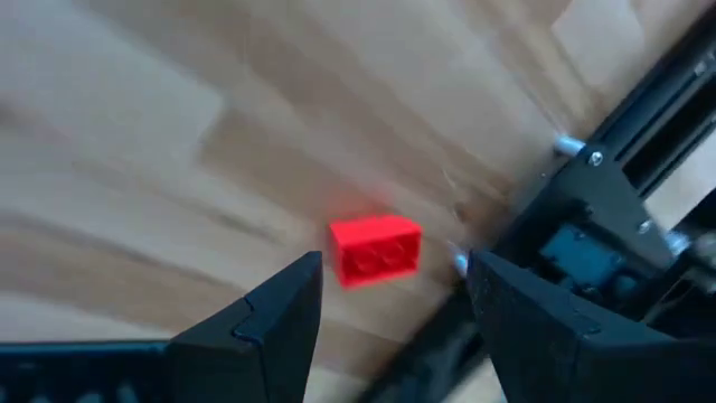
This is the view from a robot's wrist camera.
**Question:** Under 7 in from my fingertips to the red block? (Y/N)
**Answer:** Y

